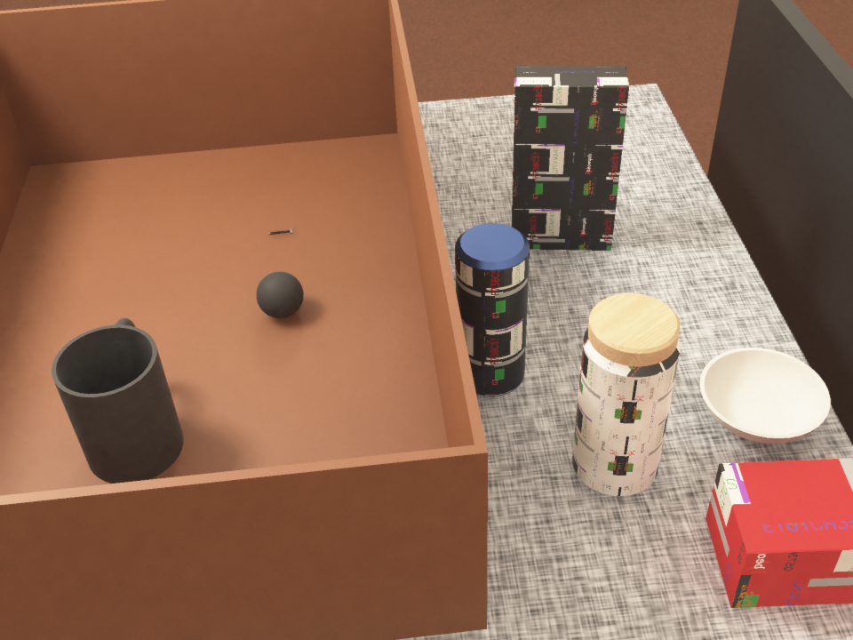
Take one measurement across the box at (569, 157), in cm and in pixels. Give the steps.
Actual span ~ 9.0 cm
Endpoints: (514, 156), (620, 158)
Apparent span = sqrt((620 - 514)**2 + (158 - 156)**2) = 106 px
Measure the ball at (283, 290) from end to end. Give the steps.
Actual span ~ 3.9 cm
Endpoints: (263, 311), (296, 278)
Apparent span = sqrt((296 - 263)**2 + (311 - 278)**2) = 47 px
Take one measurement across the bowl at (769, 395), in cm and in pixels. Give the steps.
Actual span ~ 9.0 cm
Endpoints: (702, 395), (828, 395)
Apparent span = 828 - 702 = 126 px
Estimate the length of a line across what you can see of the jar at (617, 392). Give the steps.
Actual span ~ 5.8 cm
Endpoints: (580, 386), (670, 402)
Apparent span = sqrt((670 - 580)**2 + (402 - 386)**2) = 91 px
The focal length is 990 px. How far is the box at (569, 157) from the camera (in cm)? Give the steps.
Depth = focal length * actual span / apparent span = 990 * 9.0 / 106 = 84.1 cm
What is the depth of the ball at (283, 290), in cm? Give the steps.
Depth = focal length * actual span / apparent span = 990 * 3.9 / 47 = 82.1 cm
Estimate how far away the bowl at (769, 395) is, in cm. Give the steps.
Depth = focal length * actual span / apparent span = 990 * 9.0 / 126 = 70.7 cm
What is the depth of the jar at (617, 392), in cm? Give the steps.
Depth = focal length * actual span / apparent span = 990 * 5.8 / 91 = 63.1 cm
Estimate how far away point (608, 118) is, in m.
0.809
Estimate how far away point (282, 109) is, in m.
1.027
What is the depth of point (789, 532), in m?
0.596
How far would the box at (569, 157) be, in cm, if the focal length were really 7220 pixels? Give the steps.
Depth = focal length * actual span / apparent span = 7220 * 9.0 / 106 = 613.0 cm
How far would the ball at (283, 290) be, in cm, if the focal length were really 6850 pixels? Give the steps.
Depth = focal length * actual span / apparent span = 6850 * 3.9 / 47 = 568.4 cm
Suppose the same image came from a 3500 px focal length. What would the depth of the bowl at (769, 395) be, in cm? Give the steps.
Depth = focal length * actual span / apparent span = 3500 * 9.0 / 126 = 250.0 cm
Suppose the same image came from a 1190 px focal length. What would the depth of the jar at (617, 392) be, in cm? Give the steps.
Depth = focal length * actual span / apparent span = 1190 * 5.8 / 91 = 75.8 cm
